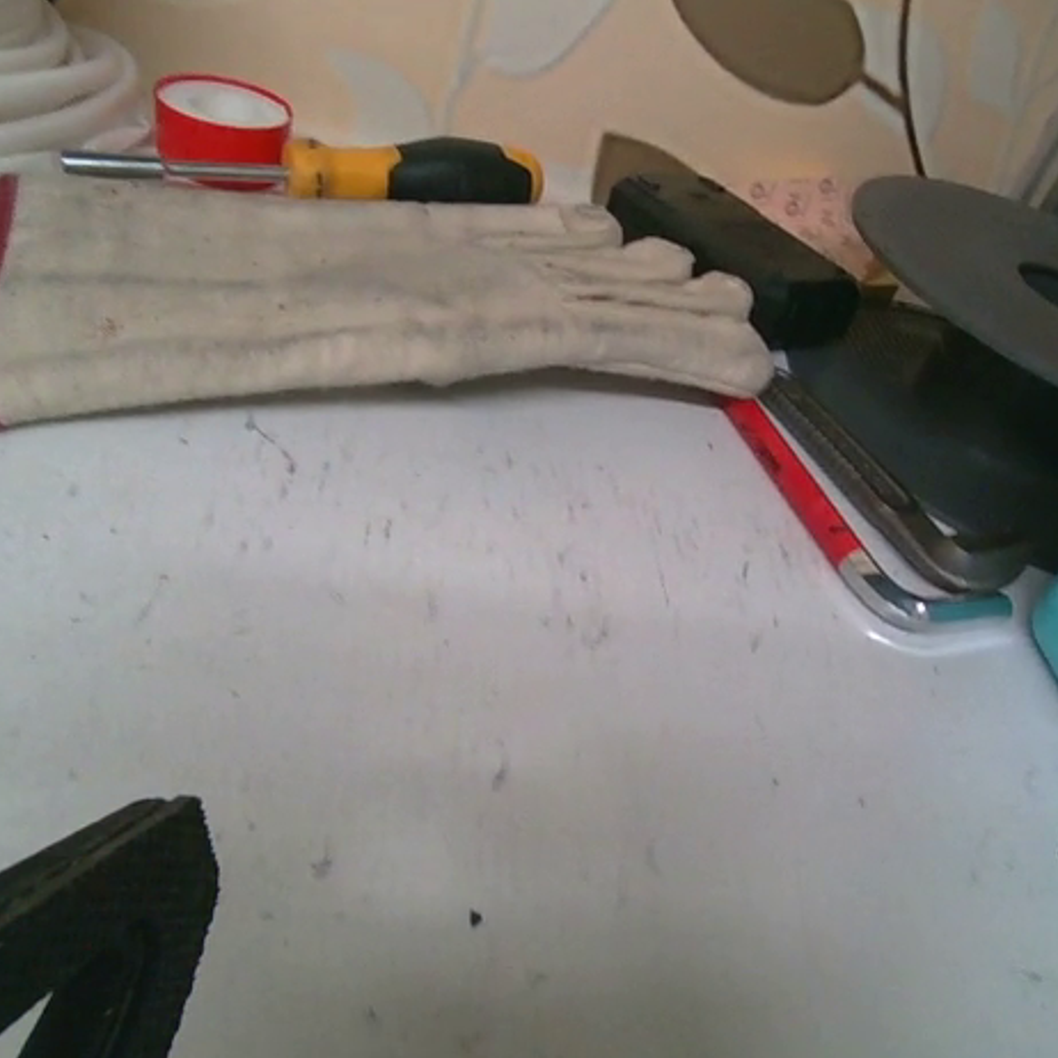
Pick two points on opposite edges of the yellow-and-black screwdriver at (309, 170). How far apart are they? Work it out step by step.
Real size: about 17.7 cm
Opposite edges: (65, 170), (541, 170)
Size in the image = 541 - 65 = 476 px
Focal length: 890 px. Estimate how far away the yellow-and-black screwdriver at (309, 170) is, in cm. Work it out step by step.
Depth = focal length * real size / size in the image = 890 * 17.7 / 476 = 33.1 cm
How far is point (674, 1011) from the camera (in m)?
0.167
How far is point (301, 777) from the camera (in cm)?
17.9
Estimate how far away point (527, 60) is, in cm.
39.7
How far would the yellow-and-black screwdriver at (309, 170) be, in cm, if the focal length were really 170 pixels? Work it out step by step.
Depth = focal length * real size / size in the image = 170 * 17.7 / 476 = 6.3 cm
